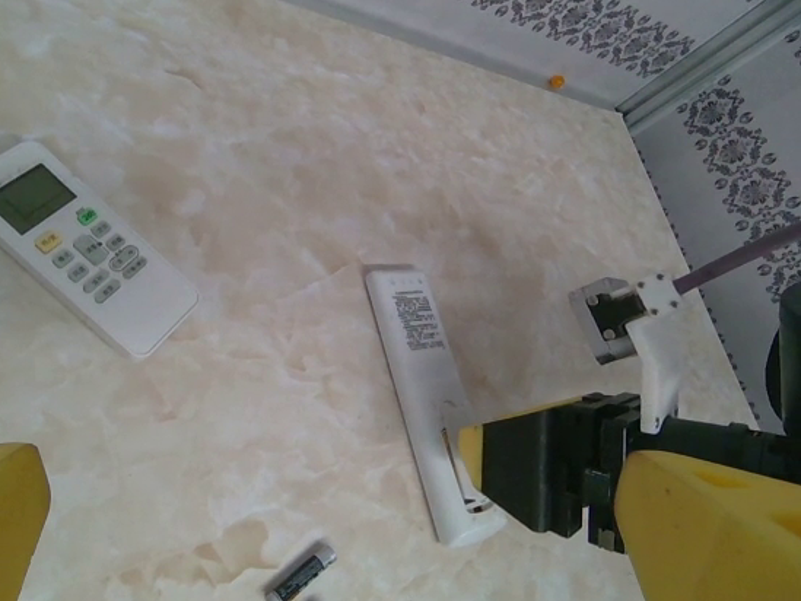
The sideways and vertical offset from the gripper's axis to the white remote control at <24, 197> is 0.162 m to the left and 0.026 m down.
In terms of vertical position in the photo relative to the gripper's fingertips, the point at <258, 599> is further down.
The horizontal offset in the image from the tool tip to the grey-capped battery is 0.016 m to the left.
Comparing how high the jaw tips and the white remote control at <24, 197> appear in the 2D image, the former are lower.
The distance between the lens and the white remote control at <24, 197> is 0.299 m.
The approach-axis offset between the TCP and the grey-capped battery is 0.122 m.
